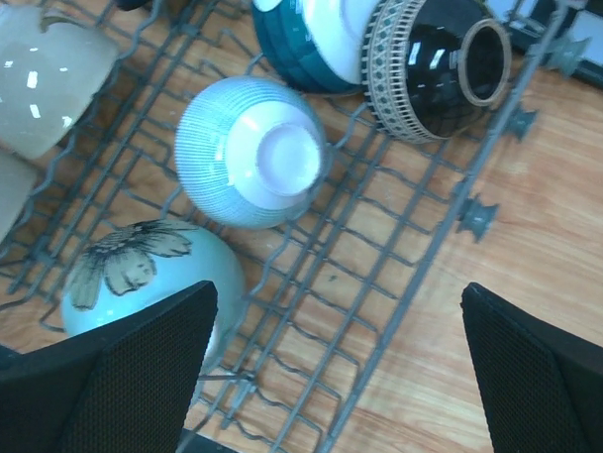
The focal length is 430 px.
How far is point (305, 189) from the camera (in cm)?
28.4
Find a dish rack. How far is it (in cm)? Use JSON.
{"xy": [328, 297], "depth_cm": 34.5}
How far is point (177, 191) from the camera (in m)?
0.355
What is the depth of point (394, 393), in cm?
33.3
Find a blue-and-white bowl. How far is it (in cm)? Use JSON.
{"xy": [249, 138], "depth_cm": 26.2}
